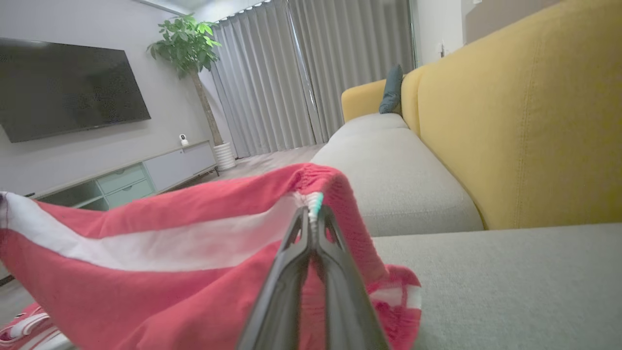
**Question:** Compared with the point at [428, 305], is the point at [357, 37] farther from the camera? Write 1 for yes and 0 for no.
**Answer:** 1

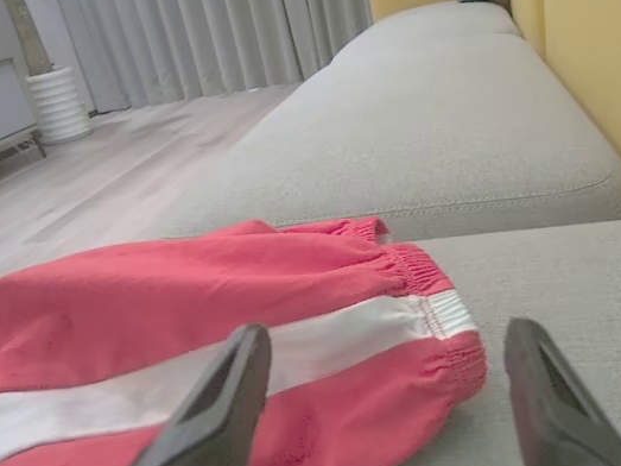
**Question:** Compared with the point at [381, 174], is the point at [172, 51] farther from the camera? Write 1 for yes and 0 for no.
**Answer:** 1

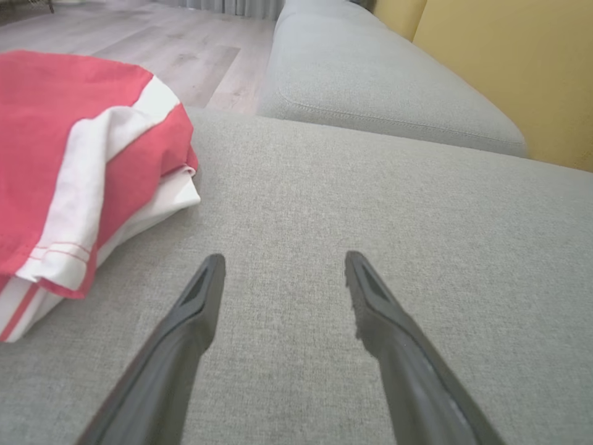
**Question:** Compared with the point at [260, 250], is the point at [257, 98] farther from the camera? Write 1 for yes and 0 for no.
**Answer:** 1

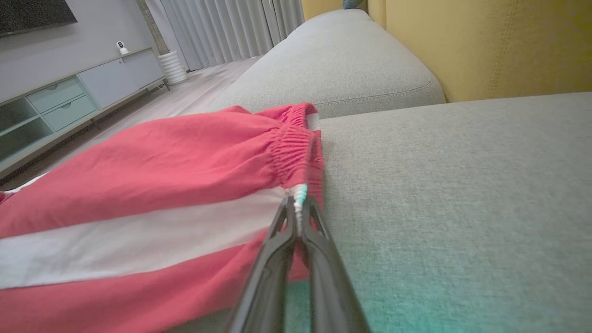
**Question:** Compared with the point at [375, 206], is the point at [120, 109] farther from the camera? Write 1 for yes and 0 for no.
**Answer:** 1

